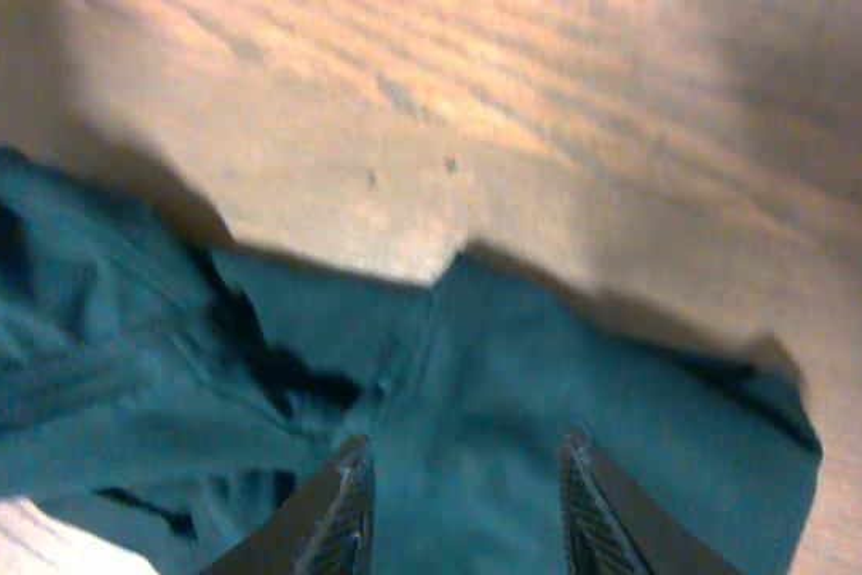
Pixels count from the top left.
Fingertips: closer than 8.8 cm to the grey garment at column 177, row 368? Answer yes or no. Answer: No.
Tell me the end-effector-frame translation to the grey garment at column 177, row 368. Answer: 11.5 cm to the left / 4.5 cm down / 10.1 cm forward.
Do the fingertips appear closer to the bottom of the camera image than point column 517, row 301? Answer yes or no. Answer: Yes.
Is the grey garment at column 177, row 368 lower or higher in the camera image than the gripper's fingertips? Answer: Higher.
